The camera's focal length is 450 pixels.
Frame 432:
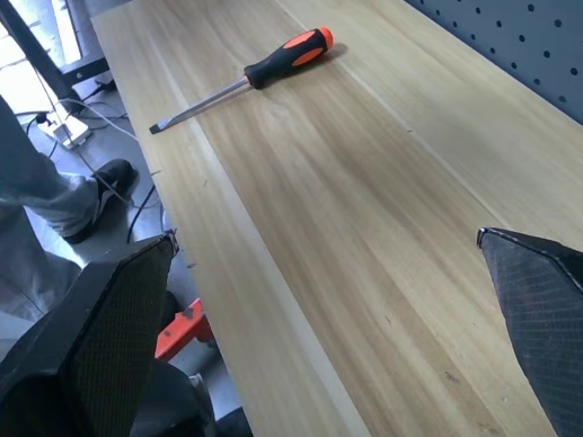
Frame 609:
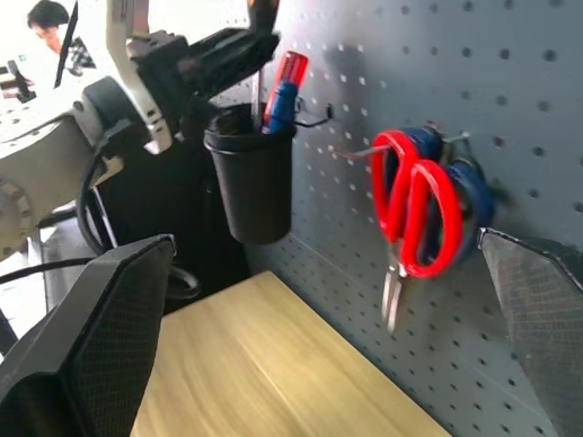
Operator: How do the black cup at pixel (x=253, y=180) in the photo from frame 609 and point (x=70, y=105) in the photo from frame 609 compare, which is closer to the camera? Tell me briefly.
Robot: That's point (x=70, y=105) in the photo from frame 609.
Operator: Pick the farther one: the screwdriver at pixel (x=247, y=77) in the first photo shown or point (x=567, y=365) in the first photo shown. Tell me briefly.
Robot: The screwdriver at pixel (x=247, y=77) in the first photo shown is deeper.
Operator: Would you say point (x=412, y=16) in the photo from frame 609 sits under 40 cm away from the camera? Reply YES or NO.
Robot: YES
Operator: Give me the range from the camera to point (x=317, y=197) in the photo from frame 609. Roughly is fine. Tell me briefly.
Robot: 45 cm.
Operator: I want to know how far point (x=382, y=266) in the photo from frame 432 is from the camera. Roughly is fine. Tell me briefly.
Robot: Roughly 28 cm from the viewpoint.
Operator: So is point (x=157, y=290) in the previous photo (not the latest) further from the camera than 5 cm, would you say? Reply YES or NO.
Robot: YES
